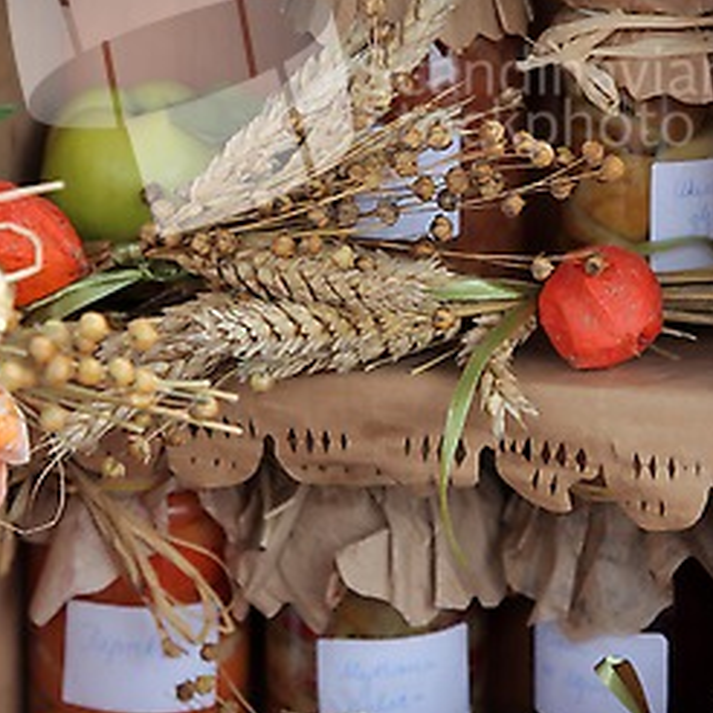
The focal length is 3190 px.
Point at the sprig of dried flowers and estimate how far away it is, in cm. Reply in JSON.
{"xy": [305, 250], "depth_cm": 112.1}
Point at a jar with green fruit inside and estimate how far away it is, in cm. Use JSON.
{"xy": [656, 94], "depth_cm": 114.7}
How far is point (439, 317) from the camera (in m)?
1.122
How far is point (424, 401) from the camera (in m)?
1.128
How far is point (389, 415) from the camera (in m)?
1.130
